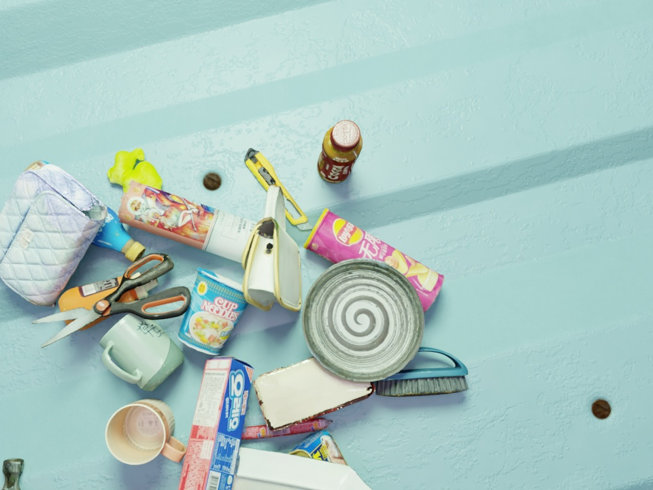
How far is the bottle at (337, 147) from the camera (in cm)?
93.2
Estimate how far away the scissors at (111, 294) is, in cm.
90.5
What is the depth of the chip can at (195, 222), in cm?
95.8
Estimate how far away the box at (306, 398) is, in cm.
92.6
